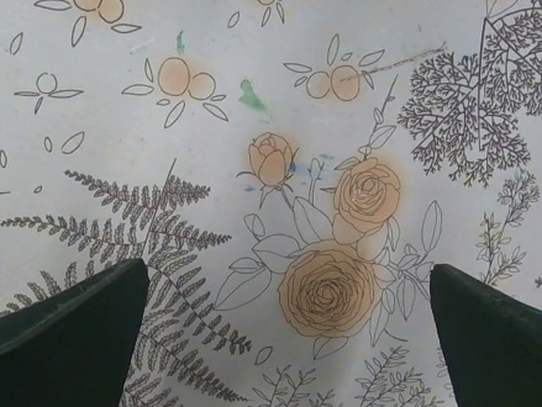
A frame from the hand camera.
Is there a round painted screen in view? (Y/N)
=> N
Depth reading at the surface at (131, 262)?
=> 5.7 inches
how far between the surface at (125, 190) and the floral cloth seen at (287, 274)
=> 2.6 inches
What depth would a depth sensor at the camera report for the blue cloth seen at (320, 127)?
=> not in the image
